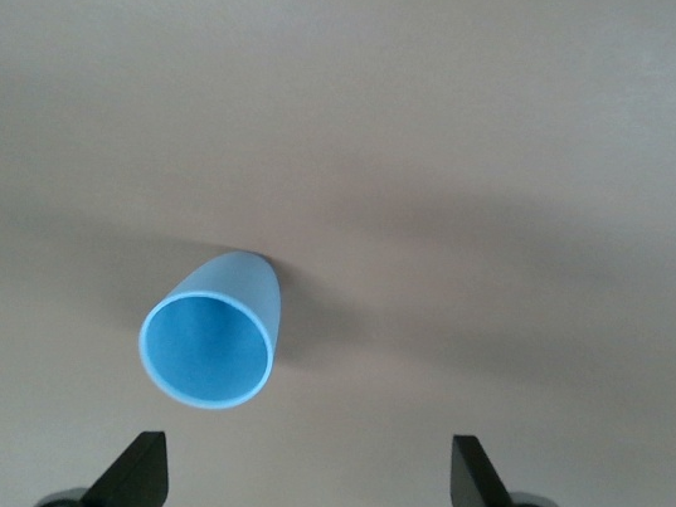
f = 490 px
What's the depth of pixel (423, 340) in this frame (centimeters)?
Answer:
~38.8 centimeters
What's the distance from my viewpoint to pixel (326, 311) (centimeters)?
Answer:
~38.3 centimeters
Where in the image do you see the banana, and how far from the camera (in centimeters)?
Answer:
No banana visible
